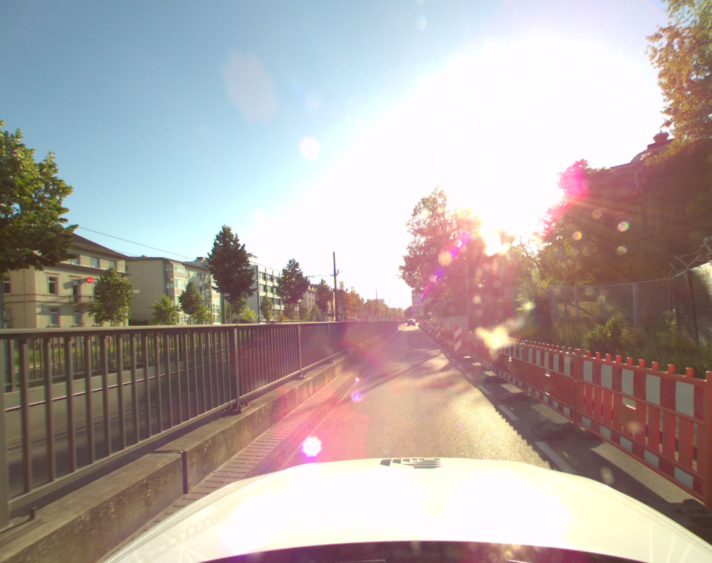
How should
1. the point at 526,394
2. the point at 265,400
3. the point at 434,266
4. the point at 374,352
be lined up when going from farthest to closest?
the point at 434,266, the point at 374,352, the point at 526,394, the point at 265,400

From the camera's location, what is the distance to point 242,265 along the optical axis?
1984 centimetres

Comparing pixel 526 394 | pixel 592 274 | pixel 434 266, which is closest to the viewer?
pixel 526 394

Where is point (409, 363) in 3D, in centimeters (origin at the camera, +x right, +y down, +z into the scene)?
(199, 294, 1303)

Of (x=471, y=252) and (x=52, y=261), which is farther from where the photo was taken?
(x=471, y=252)

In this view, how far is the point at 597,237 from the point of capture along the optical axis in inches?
1364

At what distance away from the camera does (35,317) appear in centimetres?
4597

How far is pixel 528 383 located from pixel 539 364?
2.18 feet

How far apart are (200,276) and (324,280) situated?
47769mm

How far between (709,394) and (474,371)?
5838 millimetres

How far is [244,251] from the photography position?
19.8 meters

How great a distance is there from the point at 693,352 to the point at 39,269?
47.5 feet

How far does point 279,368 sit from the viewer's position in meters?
5.87

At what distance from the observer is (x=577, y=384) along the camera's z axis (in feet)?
14.3

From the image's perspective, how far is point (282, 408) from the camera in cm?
526

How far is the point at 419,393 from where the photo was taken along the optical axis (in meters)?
7.47

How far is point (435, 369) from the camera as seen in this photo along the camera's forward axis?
11.2 meters

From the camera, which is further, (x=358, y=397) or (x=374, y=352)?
(x=374, y=352)

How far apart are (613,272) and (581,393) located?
40.3 metres

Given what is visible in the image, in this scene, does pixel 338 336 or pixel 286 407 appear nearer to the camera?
pixel 286 407

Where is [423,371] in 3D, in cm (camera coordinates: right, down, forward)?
(209, 268, 1077)

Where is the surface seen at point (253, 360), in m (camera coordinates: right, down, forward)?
(-1.33, 1.04, 5.01)

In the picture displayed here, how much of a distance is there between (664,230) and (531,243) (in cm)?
1613
